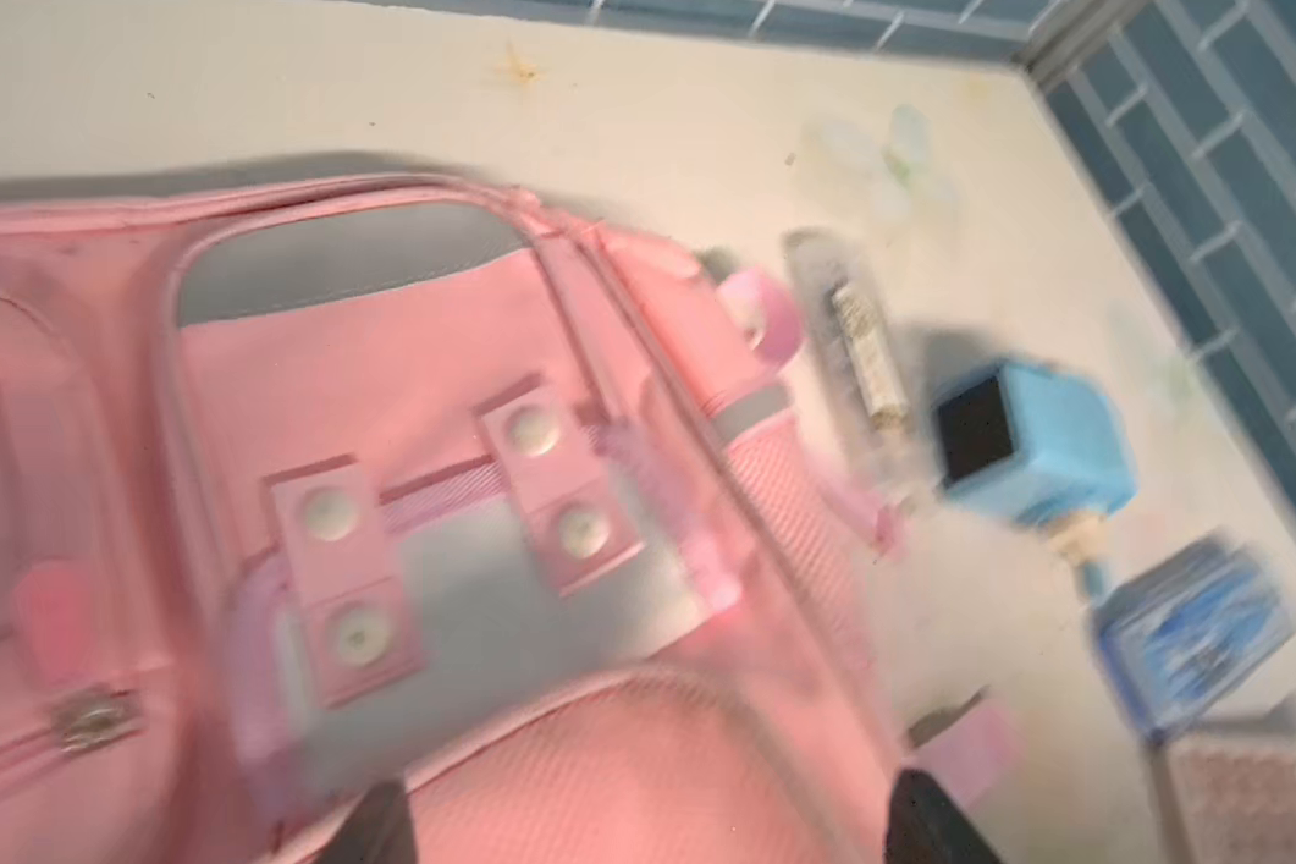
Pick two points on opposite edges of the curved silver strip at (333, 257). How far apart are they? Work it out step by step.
Actual span ≈ 10.8 cm
Edges: (181, 288), (507, 223)
Span in pixels = √((507 − 181)² + (288 − 223)²) = 332 px
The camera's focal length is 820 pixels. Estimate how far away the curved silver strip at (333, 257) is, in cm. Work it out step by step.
Depth = focal length × actual span ÷ span in pixels = 820 × 10.8 ÷ 332 = 26.7 cm
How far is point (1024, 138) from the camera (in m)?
0.625
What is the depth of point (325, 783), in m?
0.191
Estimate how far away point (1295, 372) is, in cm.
59.5
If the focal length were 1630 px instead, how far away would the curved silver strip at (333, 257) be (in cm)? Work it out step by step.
Depth = focal length × actual span ÷ span in pixels = 1630 × 10.8 ÷ 332 = 53.0 cm
